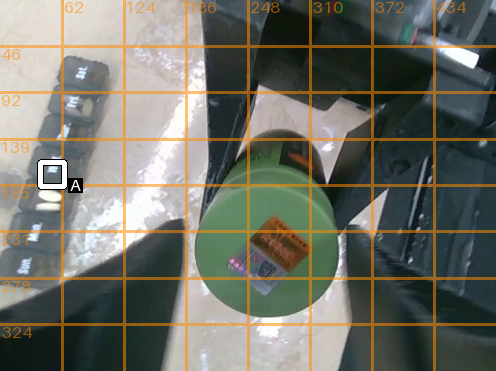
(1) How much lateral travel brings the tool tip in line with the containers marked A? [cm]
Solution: left 18.4 centimetres
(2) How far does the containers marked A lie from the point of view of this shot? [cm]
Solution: about 35.7 centimetres
